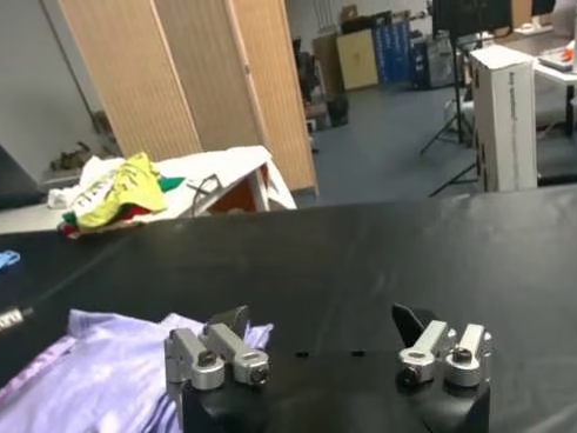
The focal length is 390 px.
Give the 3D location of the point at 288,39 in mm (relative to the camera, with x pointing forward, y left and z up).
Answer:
(2513, -2, 1142)

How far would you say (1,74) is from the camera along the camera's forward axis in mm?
3500

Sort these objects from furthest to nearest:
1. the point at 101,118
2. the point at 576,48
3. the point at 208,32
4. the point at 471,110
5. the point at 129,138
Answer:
the point at 101,118, the point at 471,110, the point at 129,138, the point at 208,32, the point at 576,48

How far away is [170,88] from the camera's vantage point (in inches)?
96.16

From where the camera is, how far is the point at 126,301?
0.594 m

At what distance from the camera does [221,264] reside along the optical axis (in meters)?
0.623

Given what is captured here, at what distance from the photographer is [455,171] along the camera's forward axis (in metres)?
2.784

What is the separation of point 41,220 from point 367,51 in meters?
7.223

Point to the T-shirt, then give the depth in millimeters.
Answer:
(100, 372), 388 millimeters

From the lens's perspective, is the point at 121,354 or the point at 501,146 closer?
the point at 121,354

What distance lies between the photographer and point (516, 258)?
438mm

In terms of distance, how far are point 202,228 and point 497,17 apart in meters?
1.800

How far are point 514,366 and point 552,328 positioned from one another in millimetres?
59

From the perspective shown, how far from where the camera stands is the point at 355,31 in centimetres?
718.8

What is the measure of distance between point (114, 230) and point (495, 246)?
2.659 feet

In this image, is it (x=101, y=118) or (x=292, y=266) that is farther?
(x=101, y=118)

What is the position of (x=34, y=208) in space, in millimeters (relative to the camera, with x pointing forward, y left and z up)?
(1372, 884, 26)

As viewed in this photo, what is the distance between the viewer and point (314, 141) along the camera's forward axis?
4657 mm
